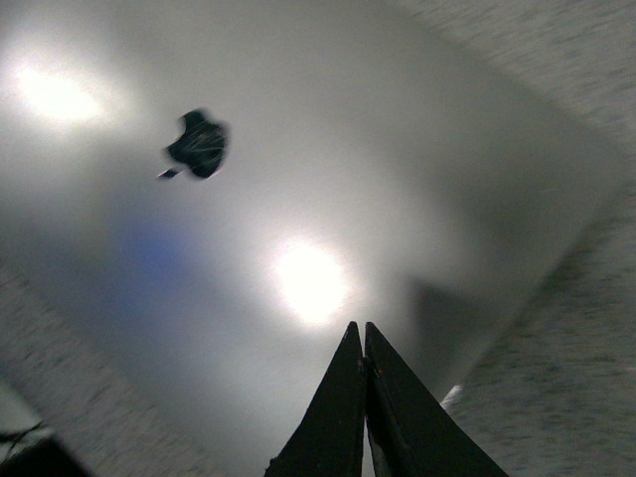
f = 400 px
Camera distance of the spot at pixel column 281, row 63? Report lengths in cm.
Around 18.7 centimetres
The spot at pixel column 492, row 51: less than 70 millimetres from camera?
No
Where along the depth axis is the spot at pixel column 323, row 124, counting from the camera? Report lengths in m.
Around 0.180 metres
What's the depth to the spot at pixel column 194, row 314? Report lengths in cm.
Around 19.0 centimetres
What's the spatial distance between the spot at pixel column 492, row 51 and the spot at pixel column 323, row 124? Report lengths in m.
Around 0.083 metres
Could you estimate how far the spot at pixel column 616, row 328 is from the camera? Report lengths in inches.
Around 6.3 inches
